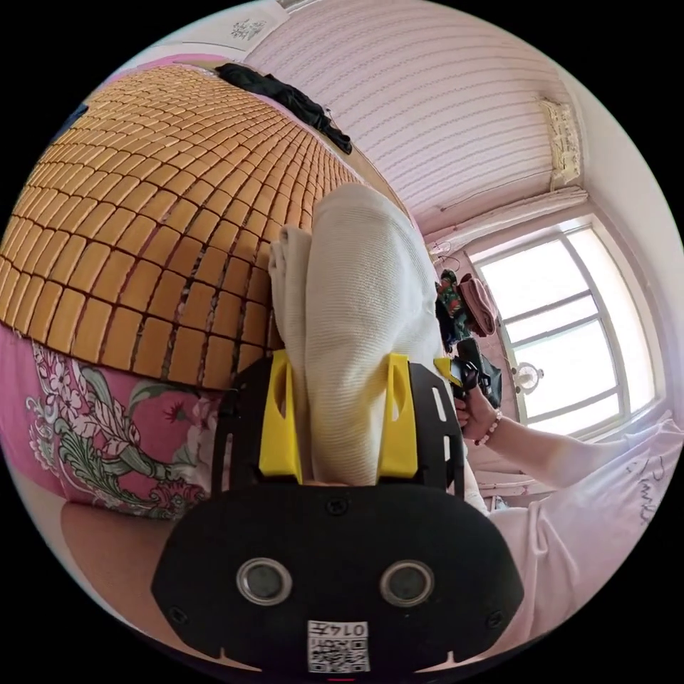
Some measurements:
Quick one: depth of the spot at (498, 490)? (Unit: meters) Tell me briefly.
The distance between the lens and the spot at (498, 490) is 0.983 meters.
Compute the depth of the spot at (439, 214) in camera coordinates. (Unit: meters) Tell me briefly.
The distance from the camera to the spot at (439, 214) is 1.717 meters.
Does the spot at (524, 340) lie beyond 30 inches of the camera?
Yes
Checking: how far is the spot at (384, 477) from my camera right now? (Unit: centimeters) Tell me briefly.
The z-distance from the camera to the spot at (384, 477) is 6.0 centimeters.
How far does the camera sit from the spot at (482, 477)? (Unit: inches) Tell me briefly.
From the viewpoint of this photo, the spot at (482, 477) is 47.5 inches away.
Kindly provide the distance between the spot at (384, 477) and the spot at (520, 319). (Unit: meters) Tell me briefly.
Going straight from the spot at (384, 477) to the spot at (520, 319) covers 2.256 meters.
